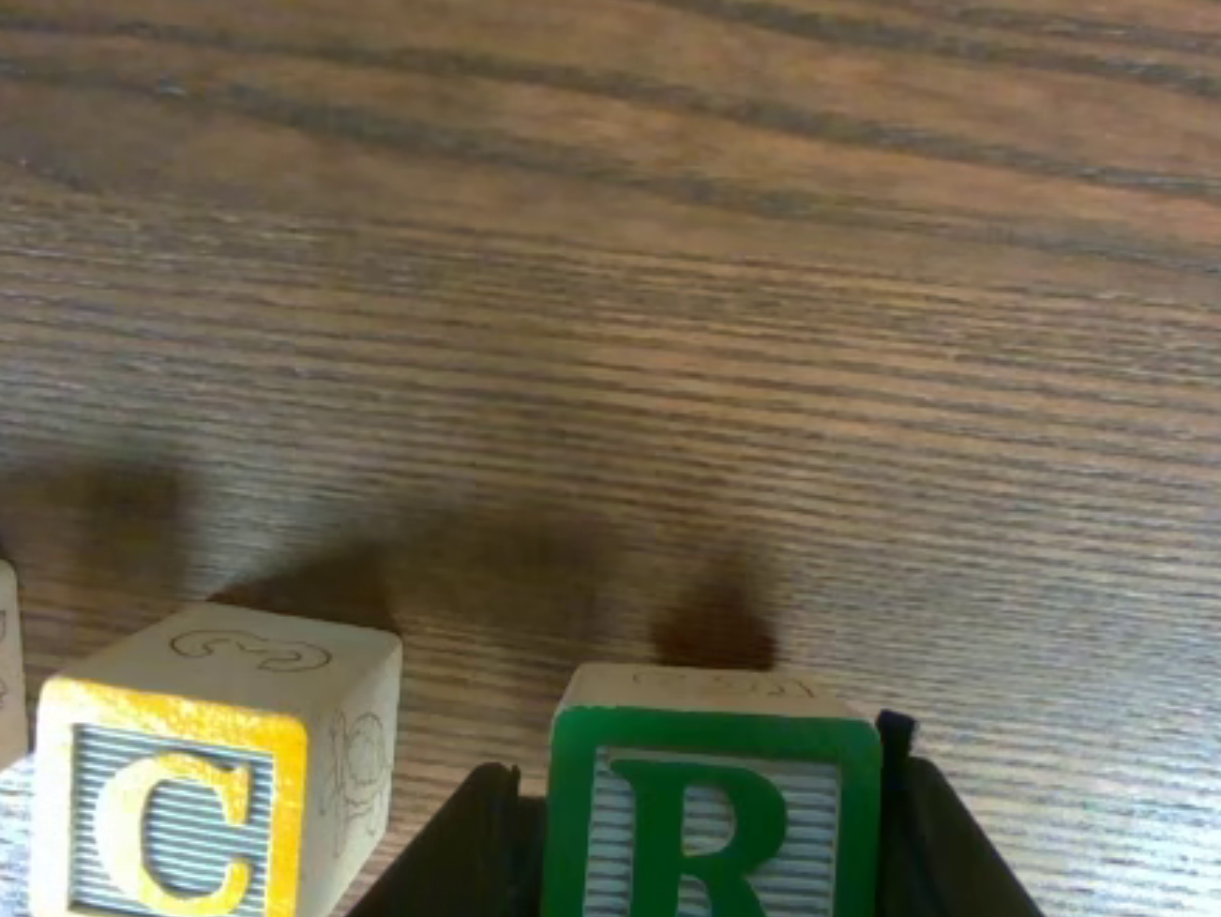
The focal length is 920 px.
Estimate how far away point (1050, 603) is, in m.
0.12
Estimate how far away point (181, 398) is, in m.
0.12
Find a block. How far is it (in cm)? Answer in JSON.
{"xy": [215, 729], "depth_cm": 9.4}
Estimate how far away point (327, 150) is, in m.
0.12
